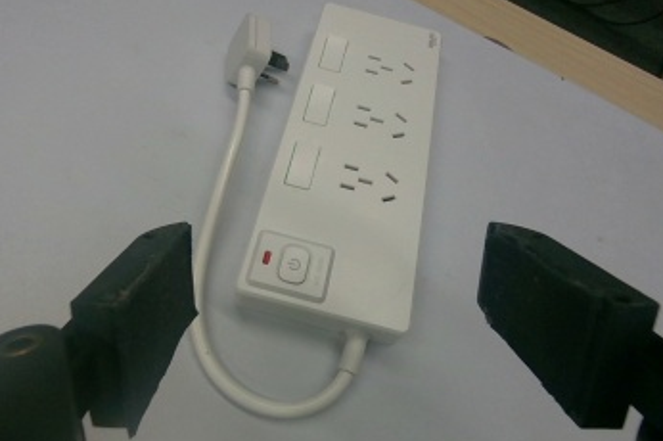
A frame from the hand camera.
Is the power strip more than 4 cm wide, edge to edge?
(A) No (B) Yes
(B)
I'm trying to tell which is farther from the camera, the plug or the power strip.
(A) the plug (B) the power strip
(A)
